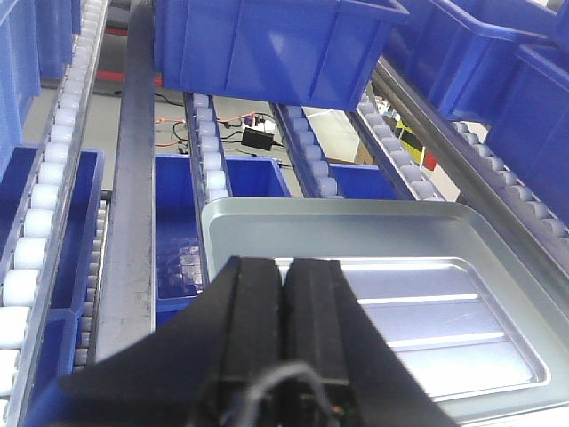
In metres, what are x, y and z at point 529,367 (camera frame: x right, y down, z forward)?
(0.224, 0.152, 0.382)

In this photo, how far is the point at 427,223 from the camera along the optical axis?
514 millimetres

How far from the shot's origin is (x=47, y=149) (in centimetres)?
48.4

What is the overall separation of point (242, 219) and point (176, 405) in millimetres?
402

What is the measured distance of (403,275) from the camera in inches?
17.36

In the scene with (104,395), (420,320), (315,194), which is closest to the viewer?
(104,395)

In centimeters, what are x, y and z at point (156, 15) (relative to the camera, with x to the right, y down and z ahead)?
(-15.8, -24.4, 59.6)

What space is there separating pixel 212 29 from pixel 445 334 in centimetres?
46.2

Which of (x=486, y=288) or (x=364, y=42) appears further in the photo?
(x=364, y=42)

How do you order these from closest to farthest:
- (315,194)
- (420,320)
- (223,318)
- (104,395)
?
(104,395) < (223,318) < (420,320) < (315,194)

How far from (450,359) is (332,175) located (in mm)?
287

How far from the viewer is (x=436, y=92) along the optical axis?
29.67 inches

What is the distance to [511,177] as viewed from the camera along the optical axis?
627mm

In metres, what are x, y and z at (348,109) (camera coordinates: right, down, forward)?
(0.125, -0.139, 0.717)

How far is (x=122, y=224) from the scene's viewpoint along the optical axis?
36.9 centimetres

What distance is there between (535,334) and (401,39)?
0.65 metres

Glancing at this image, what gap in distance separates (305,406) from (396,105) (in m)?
0.82

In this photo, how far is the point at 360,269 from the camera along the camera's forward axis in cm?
43.8

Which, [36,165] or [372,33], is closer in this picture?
[36,165]

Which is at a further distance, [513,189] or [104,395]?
[513,189]

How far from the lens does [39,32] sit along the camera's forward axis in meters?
0.57

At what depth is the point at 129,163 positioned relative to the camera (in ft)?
1.45

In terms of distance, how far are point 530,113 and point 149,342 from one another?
2.328 feet
